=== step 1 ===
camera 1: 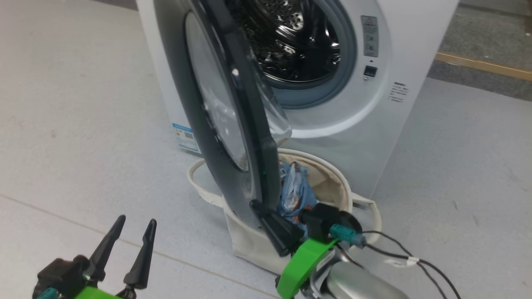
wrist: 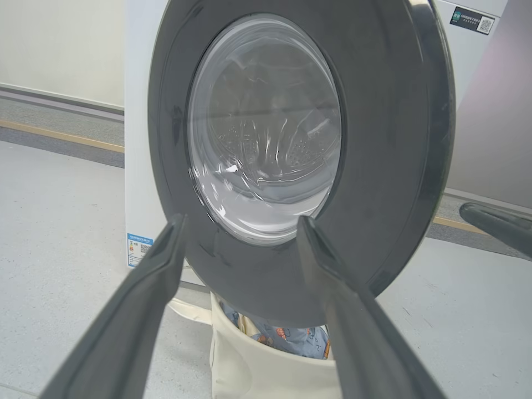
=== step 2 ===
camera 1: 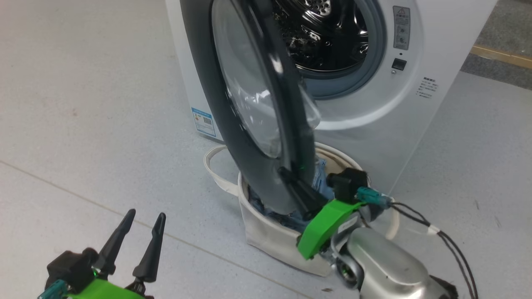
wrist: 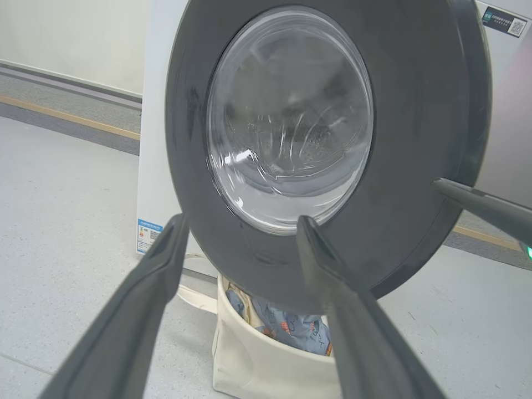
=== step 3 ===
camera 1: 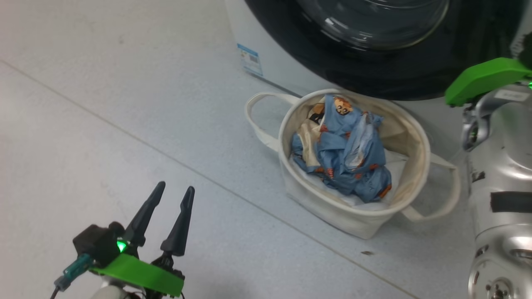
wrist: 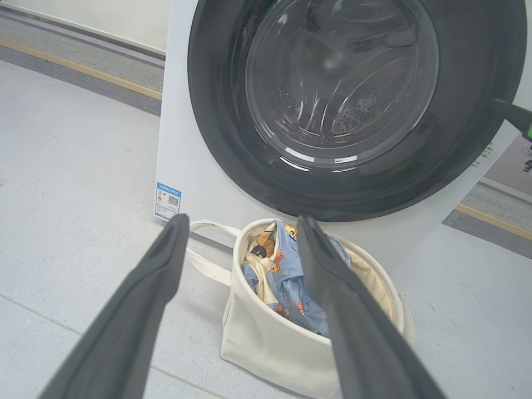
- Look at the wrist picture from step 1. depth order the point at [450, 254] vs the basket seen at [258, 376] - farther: the point at [450, 254]
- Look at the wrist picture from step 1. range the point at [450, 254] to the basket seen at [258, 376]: 1.052 metres
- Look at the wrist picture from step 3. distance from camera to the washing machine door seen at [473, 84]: 0.362 metres
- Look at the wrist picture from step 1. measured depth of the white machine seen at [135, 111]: 0.485 metres
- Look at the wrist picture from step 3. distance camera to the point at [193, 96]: 0.457 metres
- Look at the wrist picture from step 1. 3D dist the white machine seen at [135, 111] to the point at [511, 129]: 1.614 metres
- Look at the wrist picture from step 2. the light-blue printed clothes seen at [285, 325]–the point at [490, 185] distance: 1.435 metres
